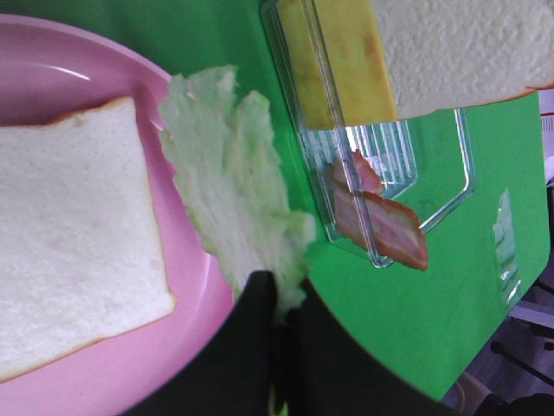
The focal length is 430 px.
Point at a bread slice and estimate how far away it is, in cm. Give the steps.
Pixel: (83, 282)
Endpoints: (42, 126), (88, 344)
Span in pixels = sqrt((88 - 42)^2 + (344 - 126)^2) = 223 px
Real span ≈ 9.7 cm
Depth = focal length * real span / span in pixels = 430 * 9.7 / 223 = 18.7 cm
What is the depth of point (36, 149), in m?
0.176
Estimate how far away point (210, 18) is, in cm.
24.9
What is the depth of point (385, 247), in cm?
26.7
